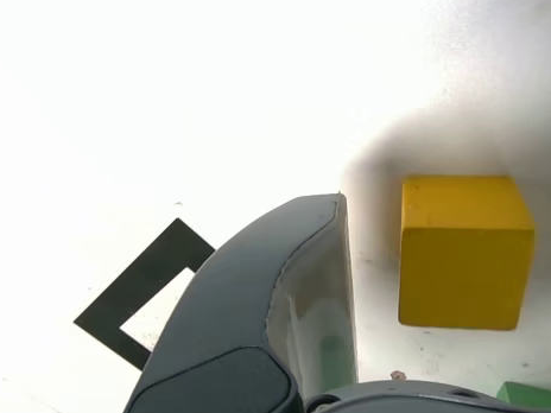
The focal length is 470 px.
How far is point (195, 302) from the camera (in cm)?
8.6
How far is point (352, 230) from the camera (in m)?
0.191
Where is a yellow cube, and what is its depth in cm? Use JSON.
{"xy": [467, 247], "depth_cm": 13.8}
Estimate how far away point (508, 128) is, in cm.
16.2
